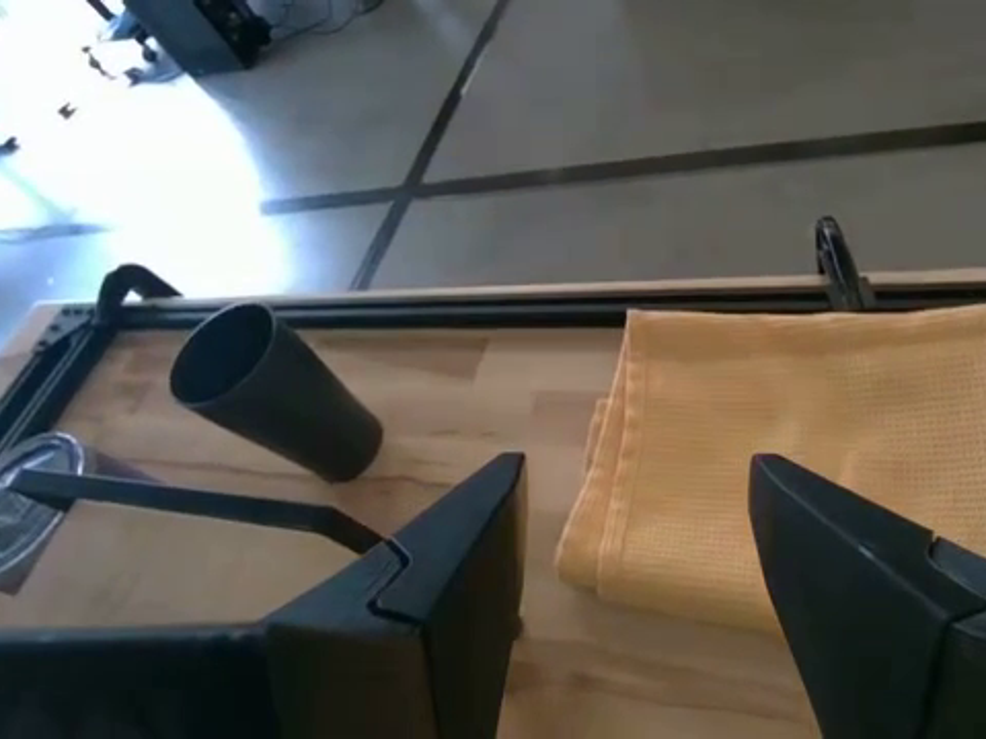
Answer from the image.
Report the distance the small black cup lies ahead of the fingertips along the gripper's heading. (in centimetres) A rough figure will do. Leave out the unit. -> 27
Please report the left/right offset of the small black cup from the gripper. (in centimetres) A rough figure will do. Leave out the unit. Count right as positive. -> -21
